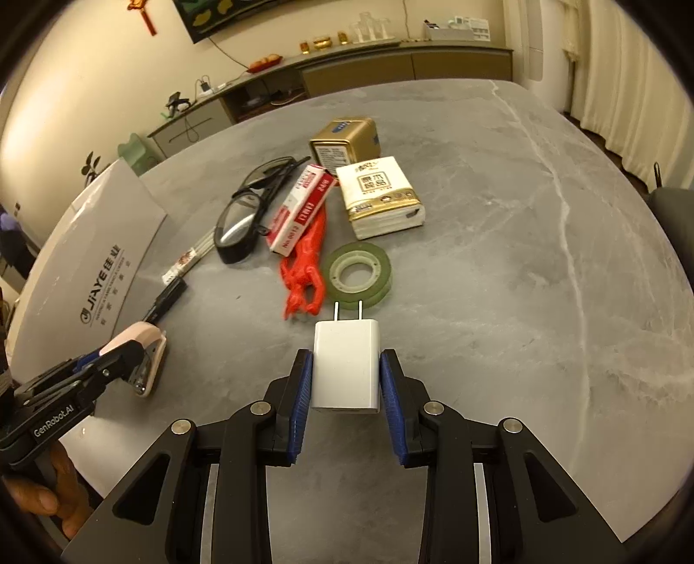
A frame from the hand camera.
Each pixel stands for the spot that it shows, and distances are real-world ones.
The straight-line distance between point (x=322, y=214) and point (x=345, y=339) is 109 mm.
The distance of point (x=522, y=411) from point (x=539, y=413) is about 11 mm.
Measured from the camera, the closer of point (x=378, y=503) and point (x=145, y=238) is point (x=378, y=503).
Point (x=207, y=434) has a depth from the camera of 67 mm.
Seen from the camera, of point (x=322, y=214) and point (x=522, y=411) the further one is point (x=322, y=214).
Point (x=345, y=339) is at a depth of 119 mm.
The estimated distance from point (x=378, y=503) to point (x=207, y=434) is 99 mm.
